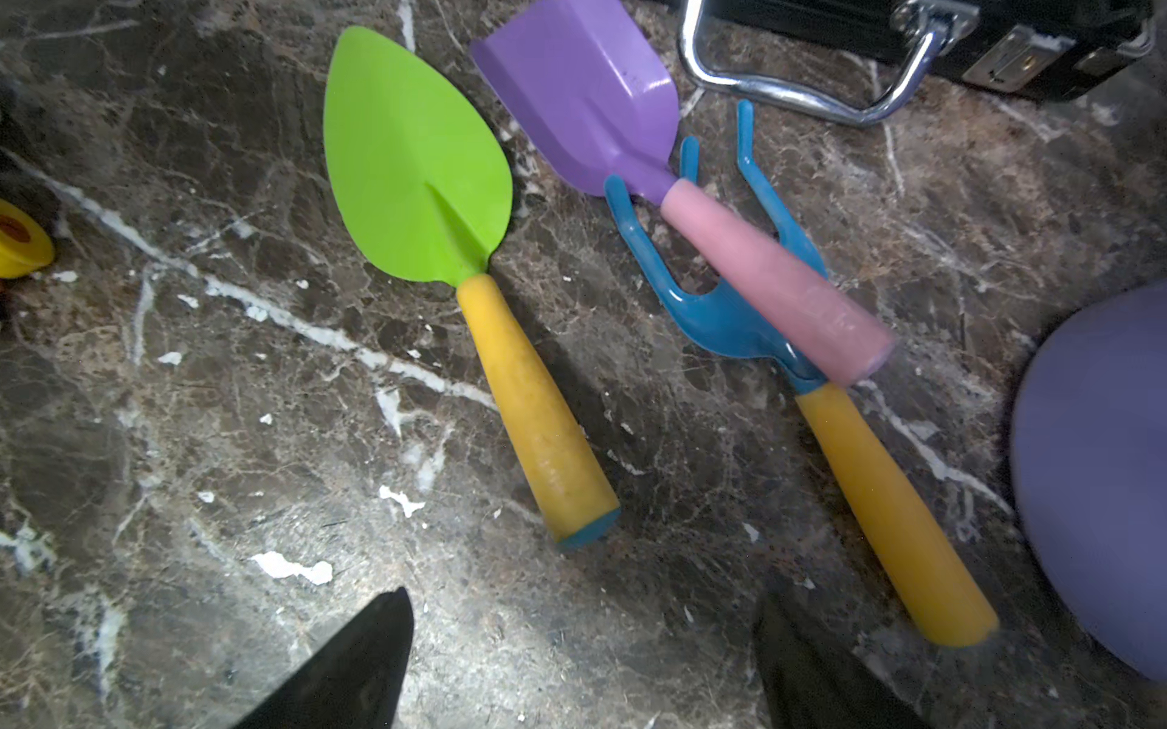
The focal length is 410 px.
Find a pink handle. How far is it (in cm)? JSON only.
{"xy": [845, 340], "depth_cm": 14.6}
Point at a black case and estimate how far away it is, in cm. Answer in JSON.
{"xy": [840, 23], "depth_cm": 19.1}
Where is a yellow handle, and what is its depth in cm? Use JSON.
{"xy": [954, 616], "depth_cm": 14.8}
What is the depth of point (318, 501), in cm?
16.0
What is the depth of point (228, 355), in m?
0.166
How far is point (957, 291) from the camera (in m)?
0.193
